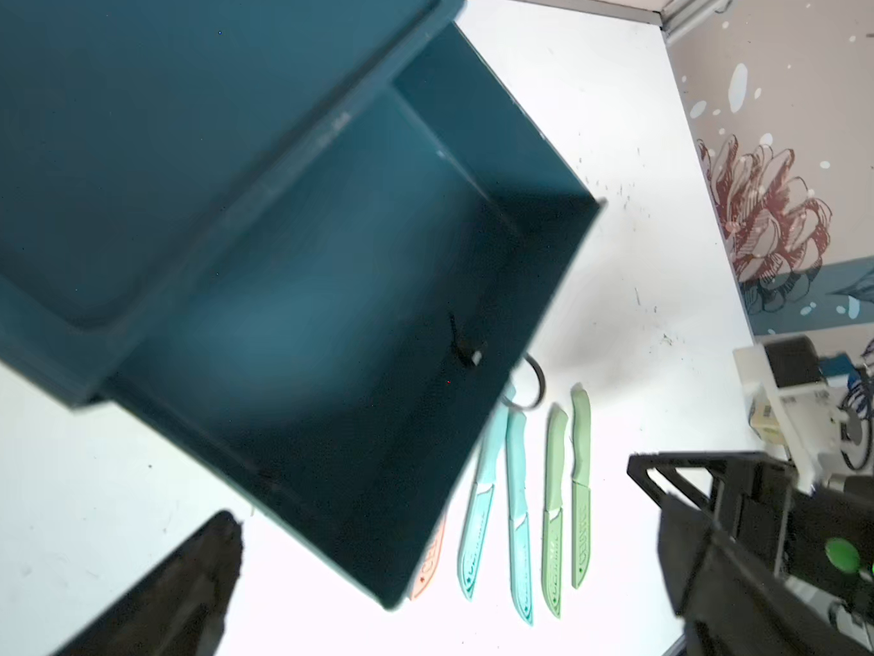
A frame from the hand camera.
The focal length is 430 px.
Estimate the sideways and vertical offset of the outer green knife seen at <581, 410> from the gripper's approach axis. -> Move 13.8 centimeters right and 23.6 centimeters down.
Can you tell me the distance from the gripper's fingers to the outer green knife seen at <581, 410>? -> The gap is 39.9 centimeters.
